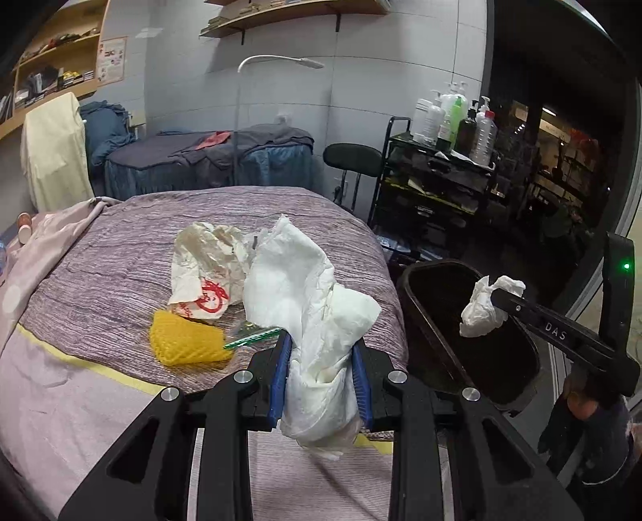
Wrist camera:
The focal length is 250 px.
I want to know how far the surface at [335, 251] is from the camera. (Unit: centimetres) A rough figure will do. Number only.
Answer: 33
I want to know how far the surface at [205, 174] is from the camera. (Unit: centimetres) A rough figure will do. Number only.
Answer: 76
I want to know how far the surface at [185, 117] is from the camera. (Unit: centimetres) A rough figure will do. Number only.
Answer: 159
I want to know how far the surface at [303, 263] is from the camera. (Unit: centimetres) A rough figure will do. Number only.
Answer: 12
I want to know how far the surface at [137, 271] is from the camera. (Unit: centimetres) A rough figure will do. Number only.
Answer: 29
I want to know how far the surface at [305, 270] is from the camera. (Unit: centimetres) A rough figure will do. Number only.
Answer: 12
